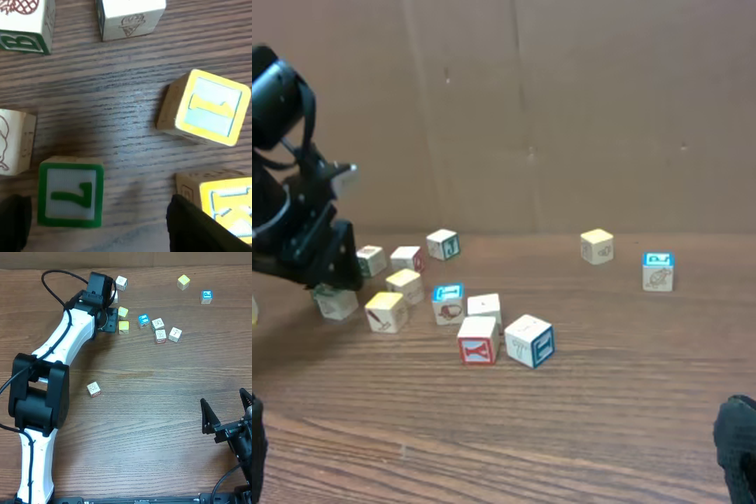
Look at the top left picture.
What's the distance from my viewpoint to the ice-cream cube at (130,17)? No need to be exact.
about 4 inches
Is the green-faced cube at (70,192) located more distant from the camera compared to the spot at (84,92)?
no
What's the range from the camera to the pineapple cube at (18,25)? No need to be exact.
about 4 inches
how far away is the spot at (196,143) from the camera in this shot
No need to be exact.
about 6 inches
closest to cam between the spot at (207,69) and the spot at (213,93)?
the spot at (213,93)
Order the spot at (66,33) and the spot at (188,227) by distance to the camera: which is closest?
the spot at (188,227)
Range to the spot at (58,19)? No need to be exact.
about 5 inches
